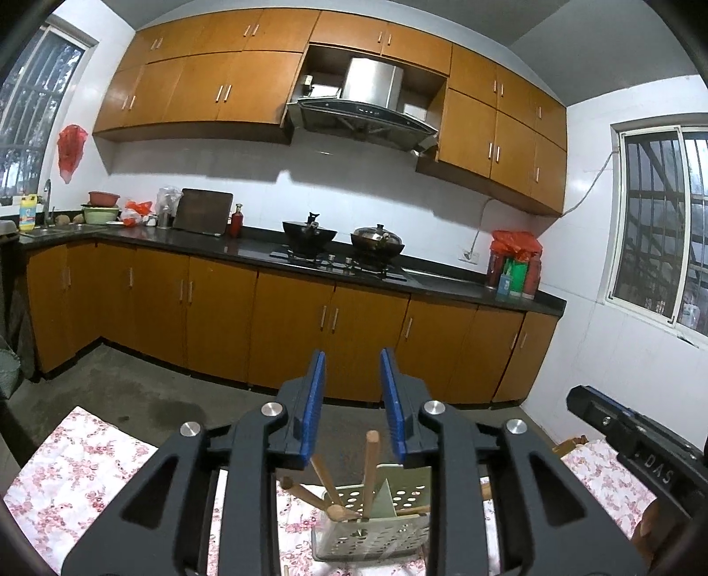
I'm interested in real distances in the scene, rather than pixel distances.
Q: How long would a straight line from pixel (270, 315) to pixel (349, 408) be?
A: 0.71 m
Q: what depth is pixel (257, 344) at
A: Close to 1.34 m.
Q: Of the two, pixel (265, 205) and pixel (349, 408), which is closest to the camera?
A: It's pixel (349, 408).
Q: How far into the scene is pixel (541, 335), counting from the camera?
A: That's 1.52 m.
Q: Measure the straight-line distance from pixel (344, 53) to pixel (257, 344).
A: Around 1.83 m, point to point.
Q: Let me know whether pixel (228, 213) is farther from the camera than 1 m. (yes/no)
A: Yes.
